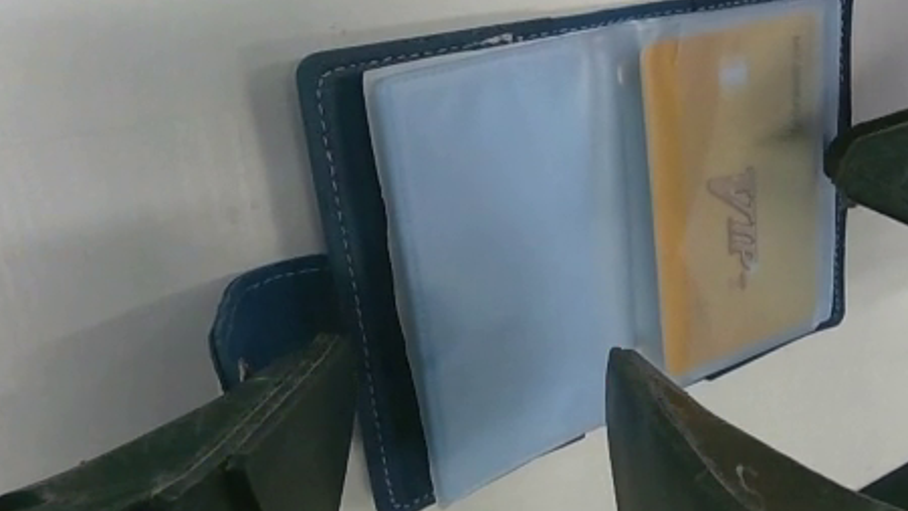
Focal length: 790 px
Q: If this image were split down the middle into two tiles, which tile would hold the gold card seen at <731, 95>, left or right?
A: Right.
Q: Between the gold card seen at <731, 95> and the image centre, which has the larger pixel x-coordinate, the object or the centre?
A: The object.
